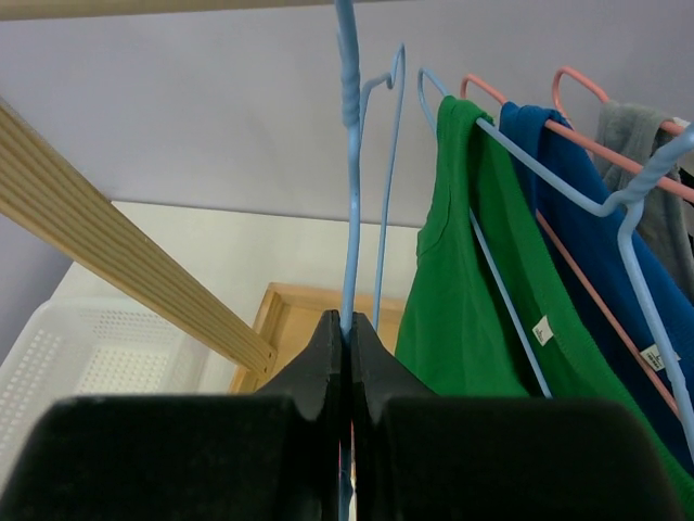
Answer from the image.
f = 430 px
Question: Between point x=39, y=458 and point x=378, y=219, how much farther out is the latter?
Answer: about 70.6 centimeters

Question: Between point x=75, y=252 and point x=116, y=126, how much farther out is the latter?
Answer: about 38.5 centimeters

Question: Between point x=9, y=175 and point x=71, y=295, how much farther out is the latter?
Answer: about 53.9 centimeters

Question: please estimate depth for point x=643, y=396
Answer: about 22.4 centimeters

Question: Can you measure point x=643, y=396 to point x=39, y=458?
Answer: about 26.9 centimeters

